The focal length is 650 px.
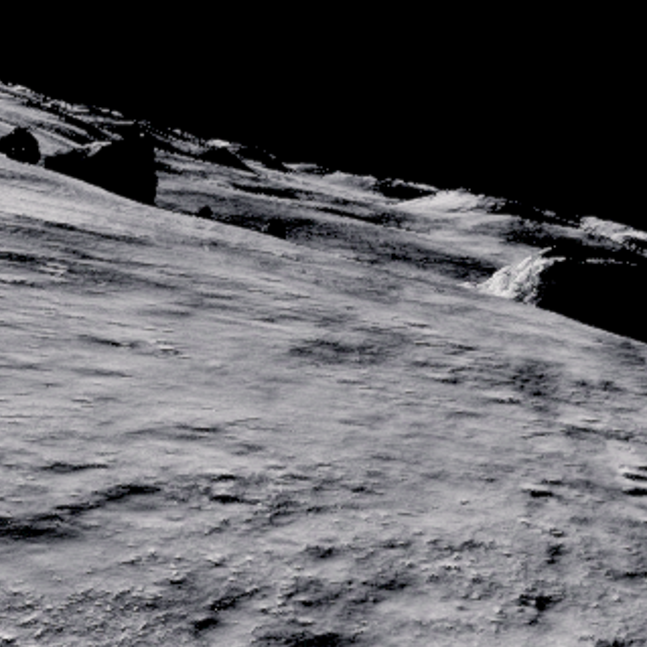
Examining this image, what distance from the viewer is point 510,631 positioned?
8.35 metres

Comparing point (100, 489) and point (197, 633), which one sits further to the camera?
point (100, 489)

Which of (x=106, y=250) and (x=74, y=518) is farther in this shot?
(x=106, y=250)

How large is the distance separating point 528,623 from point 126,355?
11.5 meters

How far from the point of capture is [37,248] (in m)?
27.2

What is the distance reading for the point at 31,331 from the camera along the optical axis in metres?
17.0

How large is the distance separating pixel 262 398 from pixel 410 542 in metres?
6.35

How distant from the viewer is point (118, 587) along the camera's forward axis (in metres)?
7.93

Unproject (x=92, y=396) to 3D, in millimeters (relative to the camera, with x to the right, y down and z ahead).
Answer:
(-4484, 1449, 13648)

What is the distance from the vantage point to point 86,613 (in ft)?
24.3

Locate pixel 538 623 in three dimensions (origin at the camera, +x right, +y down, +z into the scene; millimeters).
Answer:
(2963, 4100, 8634)

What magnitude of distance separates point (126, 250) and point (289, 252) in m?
14.2

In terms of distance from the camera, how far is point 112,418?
1274cm

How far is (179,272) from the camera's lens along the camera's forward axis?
2906 cm

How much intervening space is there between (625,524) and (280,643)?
8.29m

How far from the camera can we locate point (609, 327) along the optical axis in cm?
4747

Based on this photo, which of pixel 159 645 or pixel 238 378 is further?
pixel 238 378

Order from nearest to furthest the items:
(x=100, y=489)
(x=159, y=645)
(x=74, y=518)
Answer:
1. (x=159, y=645)
2. (x=74, y=518)
3. (x=100, y=489)

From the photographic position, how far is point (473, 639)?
8.06 m

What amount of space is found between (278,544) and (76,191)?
45.7 meters

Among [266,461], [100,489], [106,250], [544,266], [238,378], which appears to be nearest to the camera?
[100,489]

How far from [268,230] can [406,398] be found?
4233 centimetres

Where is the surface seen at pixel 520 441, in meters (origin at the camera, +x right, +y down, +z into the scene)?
(5.18, 3.08, 16.46)
